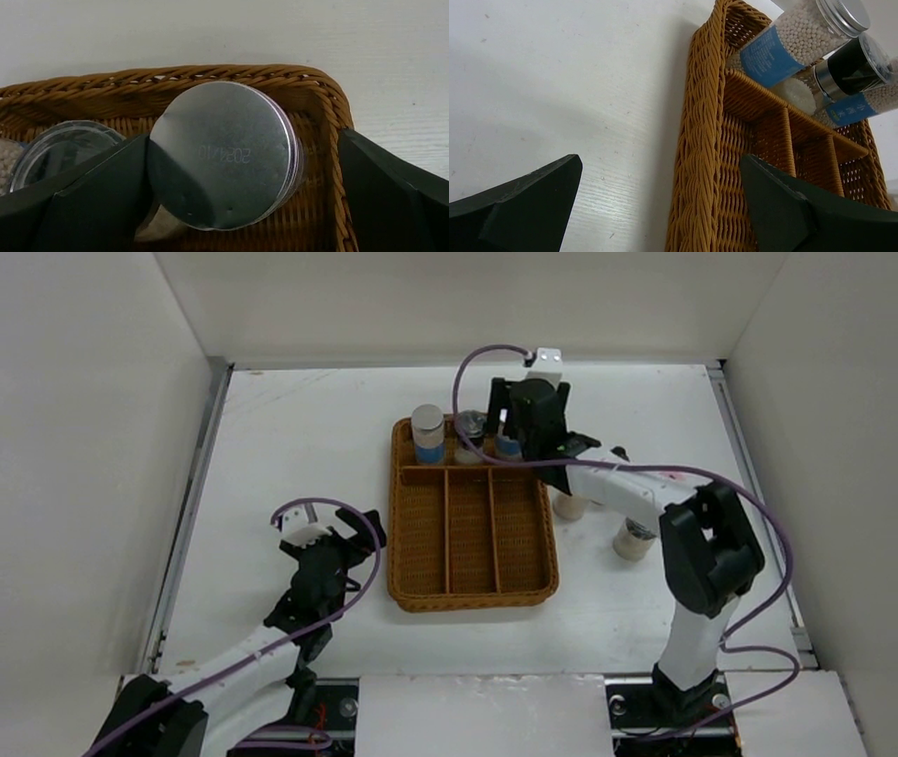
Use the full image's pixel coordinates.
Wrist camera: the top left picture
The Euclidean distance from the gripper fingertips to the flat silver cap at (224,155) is 0.7 in.
